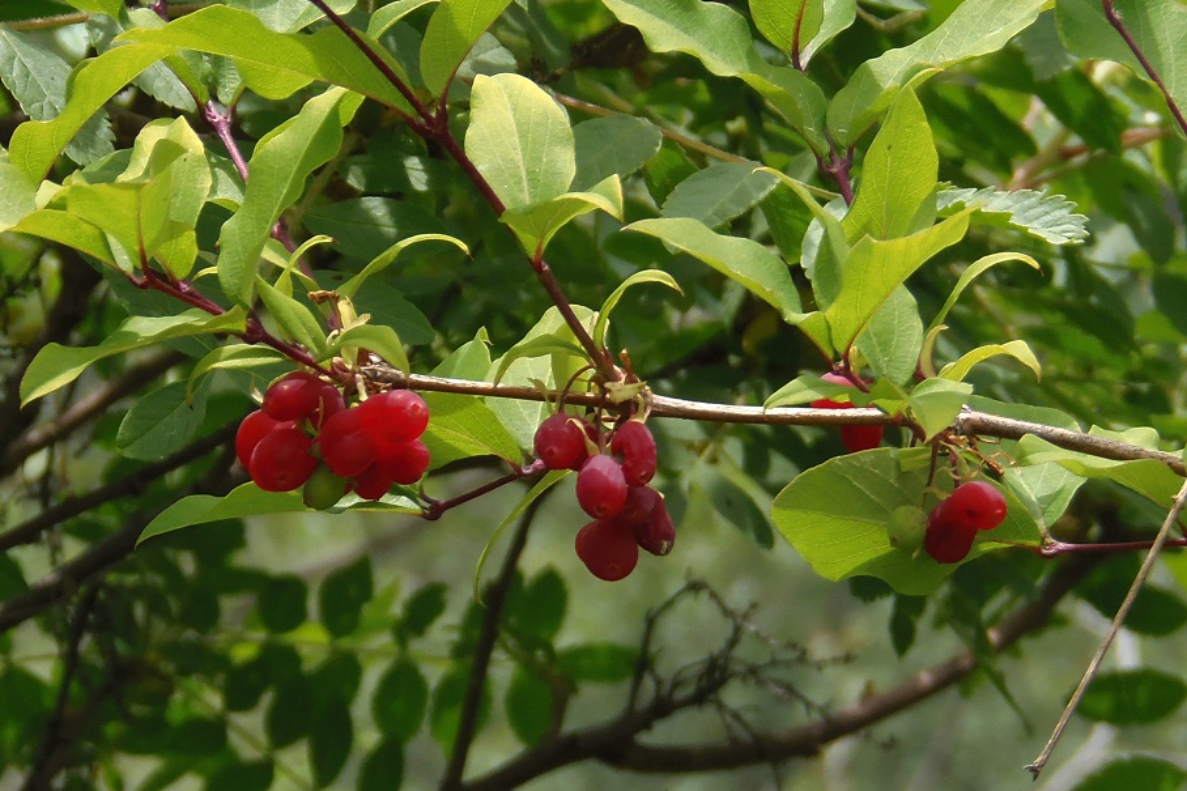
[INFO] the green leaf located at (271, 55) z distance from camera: 29 centimeters
